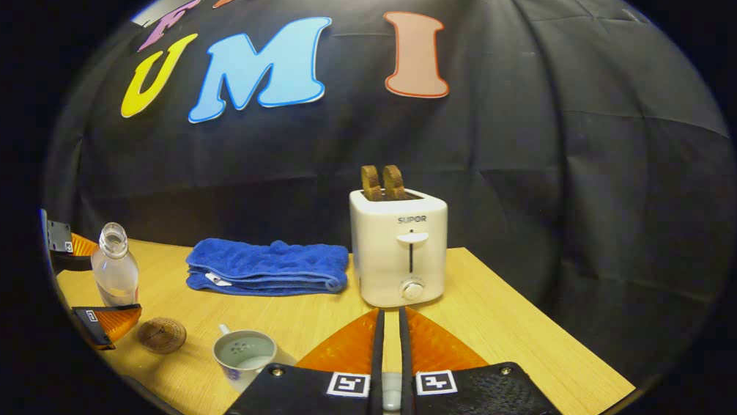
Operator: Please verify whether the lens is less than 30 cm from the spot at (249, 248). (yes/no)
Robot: no
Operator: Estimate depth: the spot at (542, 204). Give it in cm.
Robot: 42.2 cm
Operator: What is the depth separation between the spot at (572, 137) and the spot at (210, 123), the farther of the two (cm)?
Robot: 9.8 cm
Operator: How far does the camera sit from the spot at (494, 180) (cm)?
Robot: 50.5 cm
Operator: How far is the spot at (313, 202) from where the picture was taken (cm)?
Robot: 51.0 cm
